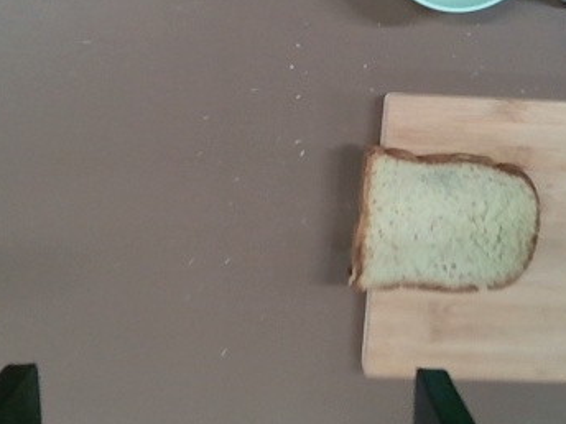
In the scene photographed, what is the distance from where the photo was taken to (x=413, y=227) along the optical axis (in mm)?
497

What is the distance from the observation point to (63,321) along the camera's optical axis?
1.783 ft

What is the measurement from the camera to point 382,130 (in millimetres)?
494

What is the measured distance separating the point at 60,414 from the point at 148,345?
10.4 centimetres

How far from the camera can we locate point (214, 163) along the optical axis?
507 mm

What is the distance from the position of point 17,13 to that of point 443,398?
0.449 m

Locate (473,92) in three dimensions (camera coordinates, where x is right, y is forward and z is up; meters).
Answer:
(0.150, 0.497, 0.094)

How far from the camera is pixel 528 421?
22.90 inches

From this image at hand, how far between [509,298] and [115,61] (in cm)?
37.1

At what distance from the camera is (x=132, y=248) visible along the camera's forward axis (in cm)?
52.6

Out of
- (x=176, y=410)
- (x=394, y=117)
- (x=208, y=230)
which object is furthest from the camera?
(x=176, y=410)

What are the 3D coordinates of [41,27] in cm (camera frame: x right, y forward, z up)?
(-18.4, 47.1, 14.1)

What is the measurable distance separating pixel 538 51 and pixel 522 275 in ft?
0.590

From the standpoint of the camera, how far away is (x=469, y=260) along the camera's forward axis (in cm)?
50.6

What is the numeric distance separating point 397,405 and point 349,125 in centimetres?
25.2

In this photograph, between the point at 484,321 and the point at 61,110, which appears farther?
the point at 484,321

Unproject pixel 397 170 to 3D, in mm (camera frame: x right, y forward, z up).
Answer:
(86, 481, 32)

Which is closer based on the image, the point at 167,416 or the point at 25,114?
the point at 25,114

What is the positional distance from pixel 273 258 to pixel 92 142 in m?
0.174

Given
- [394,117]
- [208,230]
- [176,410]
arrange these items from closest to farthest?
[394,117], [208,230], [176,410]

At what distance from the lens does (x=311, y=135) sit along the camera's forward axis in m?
0.503

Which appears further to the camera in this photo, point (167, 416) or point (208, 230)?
point (167, 416)

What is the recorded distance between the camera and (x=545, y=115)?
19.23 inches
